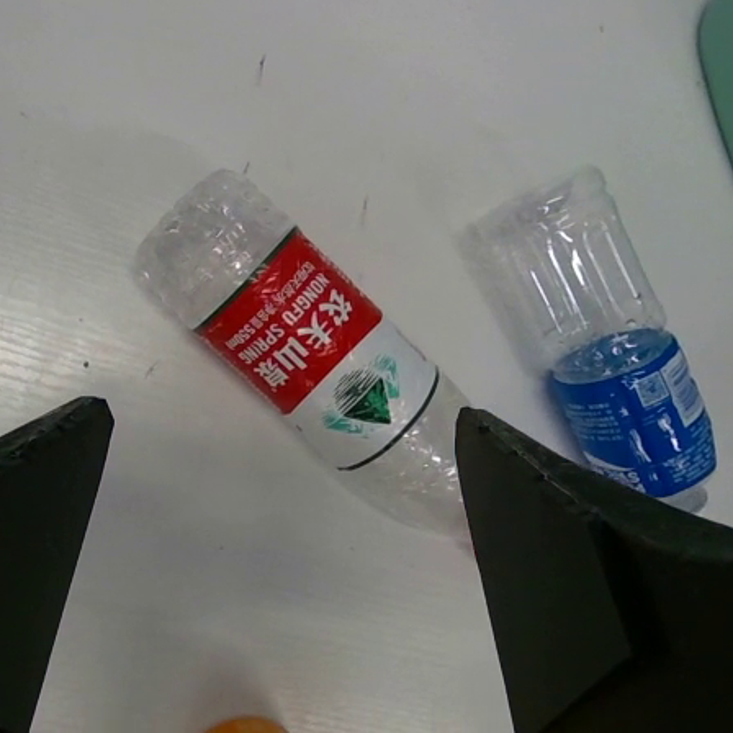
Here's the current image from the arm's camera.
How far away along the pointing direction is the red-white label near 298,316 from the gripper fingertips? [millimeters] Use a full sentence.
The along-axis distance from the fingertips to the red-white label near 298,316 works out to 83 mm.
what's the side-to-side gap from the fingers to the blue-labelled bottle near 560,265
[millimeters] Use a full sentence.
Measured sideways from the fingers, the position of the blue-labelled bottle near 560,265 is 133 mm to the right.
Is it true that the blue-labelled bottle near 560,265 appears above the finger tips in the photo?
Yes.
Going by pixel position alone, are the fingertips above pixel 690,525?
Yes.
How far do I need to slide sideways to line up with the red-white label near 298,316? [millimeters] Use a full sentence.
The side offset from the fingertips to the red-white label near 298,316 works out to 3 mm to the right.
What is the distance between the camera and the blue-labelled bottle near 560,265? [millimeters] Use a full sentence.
The estimated depth of the blue-labelled bottle near 560,265 from the camera is 321 mm.
